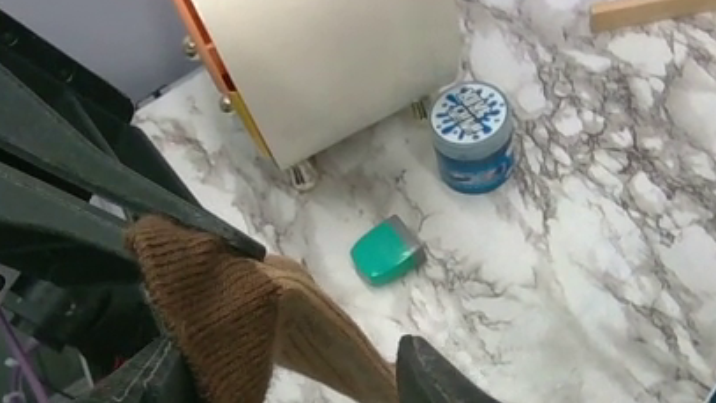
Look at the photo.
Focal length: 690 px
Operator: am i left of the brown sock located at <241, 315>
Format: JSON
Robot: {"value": false}
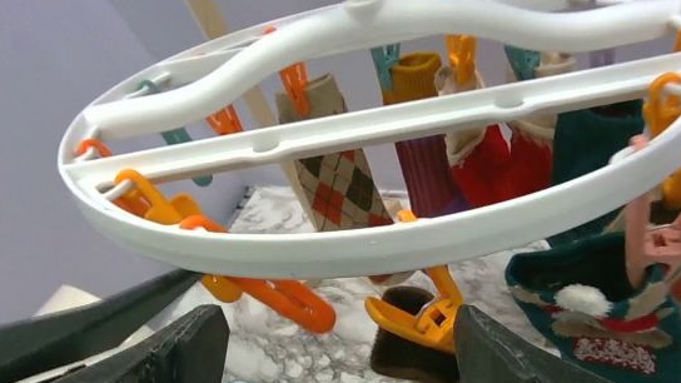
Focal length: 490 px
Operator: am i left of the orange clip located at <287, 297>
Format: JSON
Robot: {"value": false}
